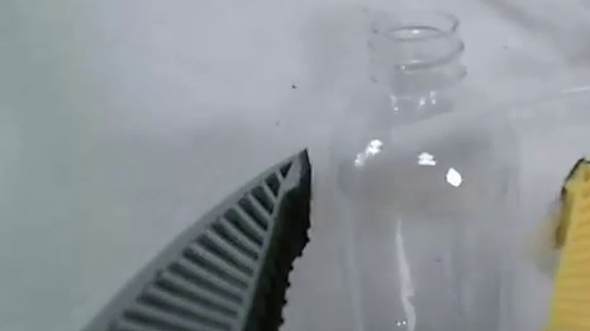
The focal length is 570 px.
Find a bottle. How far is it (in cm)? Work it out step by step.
Location: (426, 161)
Opposite edges: (341, 200), (513, 200)
Size in pixels = 513 − 341 = 172 px
Real size ≈ 4.5 cm
Distance from the camera = focal length × real size / size in pixels = 570 × 4.5 / 172 = 14.9 cm
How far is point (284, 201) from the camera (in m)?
0.111
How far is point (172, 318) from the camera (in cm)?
8.4
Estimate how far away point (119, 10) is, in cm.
14.5
